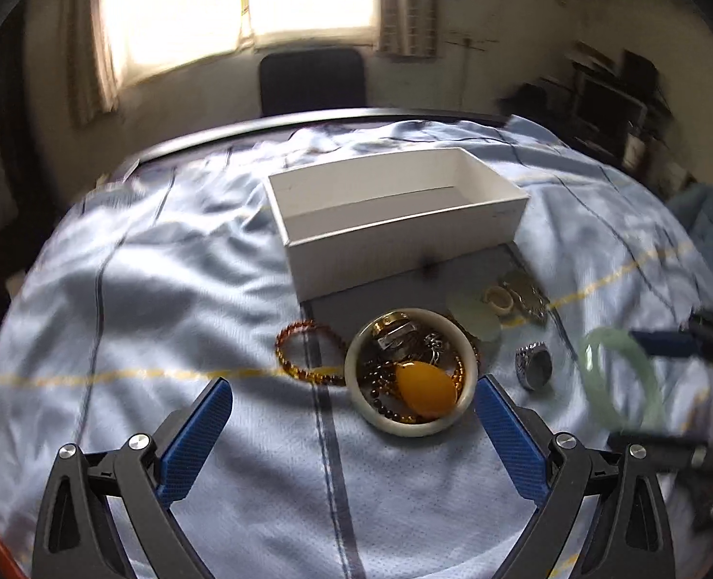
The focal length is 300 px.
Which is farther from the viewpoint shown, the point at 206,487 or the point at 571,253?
the point at 571,253

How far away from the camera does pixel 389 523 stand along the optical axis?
0.325ft

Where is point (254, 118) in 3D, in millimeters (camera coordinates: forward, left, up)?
(1046, 425, 722)

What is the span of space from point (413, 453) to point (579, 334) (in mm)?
143

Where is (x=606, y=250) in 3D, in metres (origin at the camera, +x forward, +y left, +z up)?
(0.220, -0.252, 0.041)

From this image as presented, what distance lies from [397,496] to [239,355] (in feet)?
0.35

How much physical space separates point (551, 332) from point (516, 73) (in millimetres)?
1638

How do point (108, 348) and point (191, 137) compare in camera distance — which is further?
point (191, 137)

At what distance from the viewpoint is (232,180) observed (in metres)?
0.28

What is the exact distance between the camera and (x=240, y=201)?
264 millimetres

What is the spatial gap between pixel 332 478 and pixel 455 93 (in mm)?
1543

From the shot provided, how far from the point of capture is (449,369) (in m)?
0.15

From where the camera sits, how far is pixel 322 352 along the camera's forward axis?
0.16 metres

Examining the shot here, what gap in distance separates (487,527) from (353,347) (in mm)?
114

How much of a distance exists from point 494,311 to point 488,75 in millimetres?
1530

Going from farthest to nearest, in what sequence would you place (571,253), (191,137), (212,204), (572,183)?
(191,137)
(572,183)
(212,204)
(571,253)

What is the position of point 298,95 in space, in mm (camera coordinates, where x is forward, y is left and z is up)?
(973, 225, 762)

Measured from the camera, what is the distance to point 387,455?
12.2 centimetres

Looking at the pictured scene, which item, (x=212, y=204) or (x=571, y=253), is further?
(x=212, y=204)

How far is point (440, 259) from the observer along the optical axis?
0.674ft

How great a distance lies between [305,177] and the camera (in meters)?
0.22

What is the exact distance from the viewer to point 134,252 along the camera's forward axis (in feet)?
0.63

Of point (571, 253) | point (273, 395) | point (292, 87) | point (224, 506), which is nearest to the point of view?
point (224, 506)
